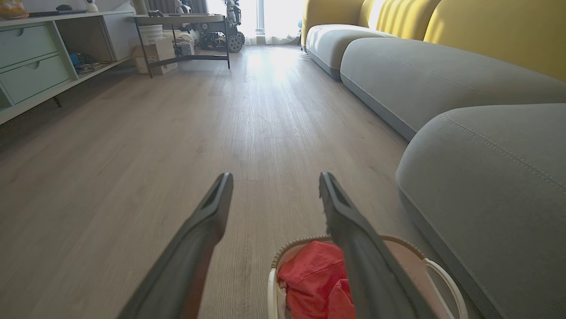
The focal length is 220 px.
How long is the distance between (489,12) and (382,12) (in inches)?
46.39

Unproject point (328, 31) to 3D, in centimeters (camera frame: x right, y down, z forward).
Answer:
(45.7, -117.4, 207.0)

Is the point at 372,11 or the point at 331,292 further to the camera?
the point at 372,11

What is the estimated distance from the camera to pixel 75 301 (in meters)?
0.463

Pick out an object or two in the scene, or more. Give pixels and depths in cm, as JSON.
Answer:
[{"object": "clothing", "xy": [314, 279], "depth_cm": 37.0}]

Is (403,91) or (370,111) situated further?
(370,111)

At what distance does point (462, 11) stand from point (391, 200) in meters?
1.409

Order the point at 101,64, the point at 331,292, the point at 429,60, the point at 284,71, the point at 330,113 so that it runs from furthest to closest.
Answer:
the point at 284,71
the point at 101,64
the point at 330,113
the point at 429,60
the point at 331,292

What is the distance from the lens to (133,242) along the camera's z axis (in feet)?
1.949

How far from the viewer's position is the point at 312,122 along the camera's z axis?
1226 mm

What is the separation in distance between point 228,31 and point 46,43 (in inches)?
87.38

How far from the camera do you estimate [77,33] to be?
155.2cm

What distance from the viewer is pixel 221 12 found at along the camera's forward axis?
10.697ft

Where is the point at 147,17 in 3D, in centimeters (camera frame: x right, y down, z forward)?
(-107.5, -109.8, 170.4)

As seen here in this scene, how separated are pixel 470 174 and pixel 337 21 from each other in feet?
9.310

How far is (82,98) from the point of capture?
1552 millimetres

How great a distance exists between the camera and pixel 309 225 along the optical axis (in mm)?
645

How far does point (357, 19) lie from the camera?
2.640 m
